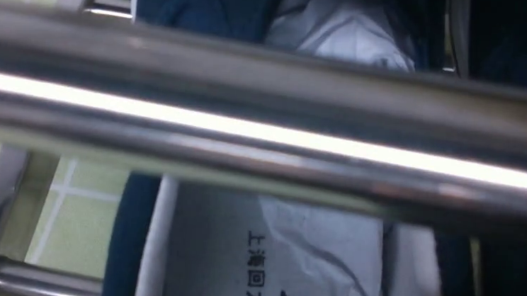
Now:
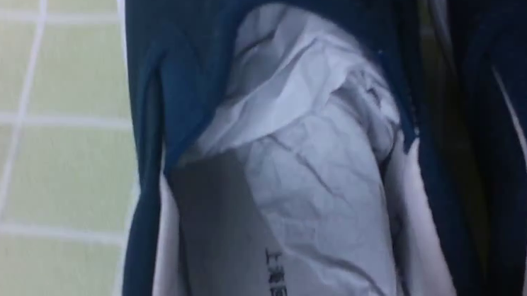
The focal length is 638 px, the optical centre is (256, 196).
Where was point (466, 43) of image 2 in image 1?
moved
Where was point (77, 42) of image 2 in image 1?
out of view
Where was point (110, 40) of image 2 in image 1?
out of view
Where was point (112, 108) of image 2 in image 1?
out of view
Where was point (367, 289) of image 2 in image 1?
moved
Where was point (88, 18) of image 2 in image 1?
out of view
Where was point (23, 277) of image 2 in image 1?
out of view
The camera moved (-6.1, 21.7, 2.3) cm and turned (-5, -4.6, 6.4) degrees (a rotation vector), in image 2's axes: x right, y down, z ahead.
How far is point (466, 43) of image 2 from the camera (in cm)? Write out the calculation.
Same point in image 1: it moved, so can't triangulate
Depth by eye ≈ 16.7 cm
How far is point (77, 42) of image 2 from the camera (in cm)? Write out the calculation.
Same point in image 1: out of view, so can't triangulate
Depth by eye ≈ 23.3 cm
